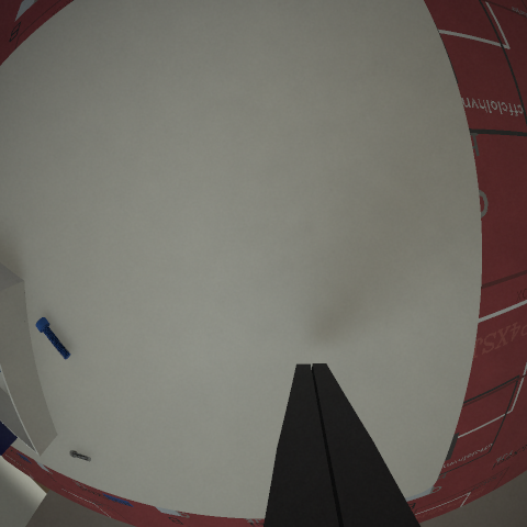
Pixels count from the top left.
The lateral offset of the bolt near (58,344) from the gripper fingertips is 15 cm to the left.
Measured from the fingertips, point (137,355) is 9 cm away.
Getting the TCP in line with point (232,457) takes 5 cm to the left and 9 cm down.
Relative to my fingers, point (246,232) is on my left.
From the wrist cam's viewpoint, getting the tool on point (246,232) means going up.
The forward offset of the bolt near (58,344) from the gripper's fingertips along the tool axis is 1 cm.
